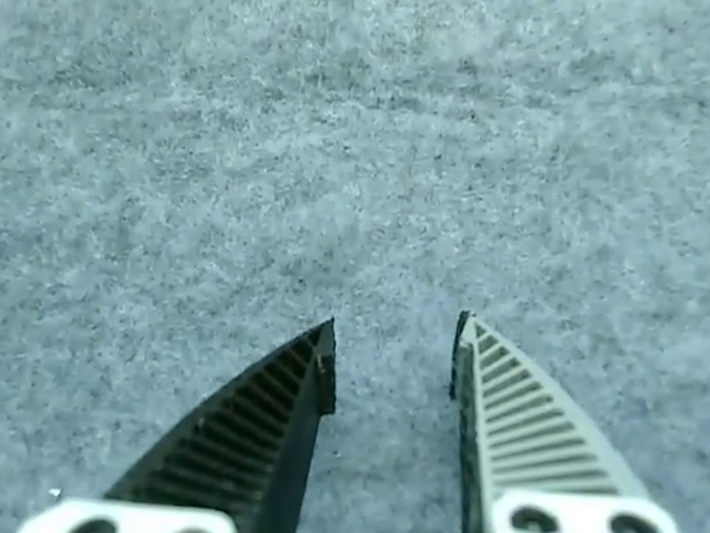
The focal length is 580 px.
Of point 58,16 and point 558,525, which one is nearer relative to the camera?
point 558,525

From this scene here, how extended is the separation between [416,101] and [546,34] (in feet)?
0.115

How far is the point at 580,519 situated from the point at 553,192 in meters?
0.082

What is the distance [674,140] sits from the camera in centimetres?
13.4

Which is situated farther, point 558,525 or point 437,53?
point 437,53

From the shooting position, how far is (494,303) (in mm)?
135

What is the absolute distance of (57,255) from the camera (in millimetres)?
152

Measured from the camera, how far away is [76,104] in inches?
6.15

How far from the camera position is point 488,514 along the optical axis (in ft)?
0.251

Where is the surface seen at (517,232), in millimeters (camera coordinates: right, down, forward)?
(38, -8, 136)

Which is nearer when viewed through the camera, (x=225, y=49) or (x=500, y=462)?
(x=500, y=462)

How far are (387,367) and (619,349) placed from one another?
0.173 feet

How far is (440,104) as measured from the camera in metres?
0.142

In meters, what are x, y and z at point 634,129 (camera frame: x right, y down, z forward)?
(0.066, -0.032, 0.135)

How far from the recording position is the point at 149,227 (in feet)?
0.490

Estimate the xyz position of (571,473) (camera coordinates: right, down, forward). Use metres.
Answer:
(0.031, 0.030, 0.084)

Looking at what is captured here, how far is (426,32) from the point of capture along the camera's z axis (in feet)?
0.473

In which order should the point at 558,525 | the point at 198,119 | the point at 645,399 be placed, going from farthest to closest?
1. the point at 198,119
2. the point at 645,399
3. the point at 558,525

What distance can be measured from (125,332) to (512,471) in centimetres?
10.3

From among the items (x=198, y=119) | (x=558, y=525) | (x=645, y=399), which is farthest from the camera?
(x=198, y=119)

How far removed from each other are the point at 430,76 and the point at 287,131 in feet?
0.125

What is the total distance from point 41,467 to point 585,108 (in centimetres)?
15.9

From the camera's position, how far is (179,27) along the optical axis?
154mm
